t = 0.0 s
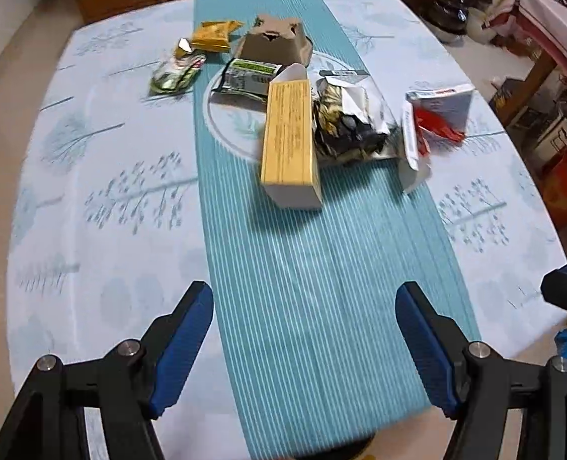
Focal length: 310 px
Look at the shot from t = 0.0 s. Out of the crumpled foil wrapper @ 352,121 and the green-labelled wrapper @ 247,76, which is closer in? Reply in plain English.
The crumpled foil wrapper is nearer.
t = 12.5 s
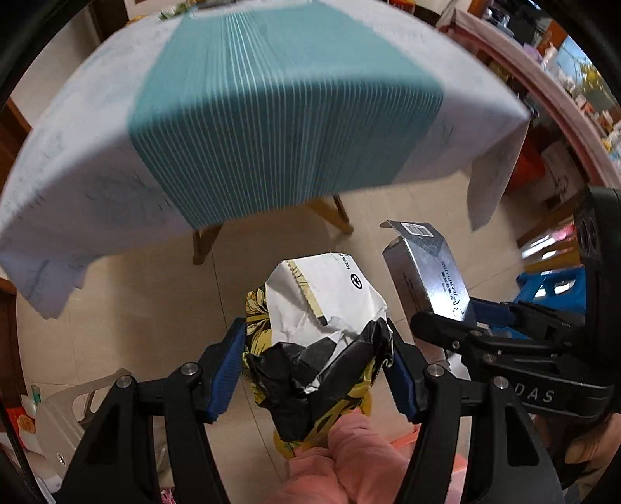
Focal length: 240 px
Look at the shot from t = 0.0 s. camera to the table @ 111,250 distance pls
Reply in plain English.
Roughly 0.254 metres.
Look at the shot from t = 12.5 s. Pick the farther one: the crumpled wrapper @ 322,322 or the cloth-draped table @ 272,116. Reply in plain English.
The cloth-draped table, by depth.
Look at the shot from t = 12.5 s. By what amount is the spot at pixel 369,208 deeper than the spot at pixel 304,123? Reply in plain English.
0.678 metres farther.
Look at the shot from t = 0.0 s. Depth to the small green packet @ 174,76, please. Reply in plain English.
I'd estimate 0.330 metres.
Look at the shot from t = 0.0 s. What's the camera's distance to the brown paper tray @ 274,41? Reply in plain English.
The camera is 0.321 metres from the brown paper tray @ 274,41.
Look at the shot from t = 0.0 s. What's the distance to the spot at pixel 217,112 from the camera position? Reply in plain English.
Somewhere near 0.317 metres.
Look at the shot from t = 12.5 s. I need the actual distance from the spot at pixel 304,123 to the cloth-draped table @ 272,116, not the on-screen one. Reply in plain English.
It's about 0.025 metres.
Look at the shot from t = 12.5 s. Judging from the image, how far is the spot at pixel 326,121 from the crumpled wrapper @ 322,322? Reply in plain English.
They're about 0.142 metres apart.
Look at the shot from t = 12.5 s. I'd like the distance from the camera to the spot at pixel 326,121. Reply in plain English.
0.154 metres.
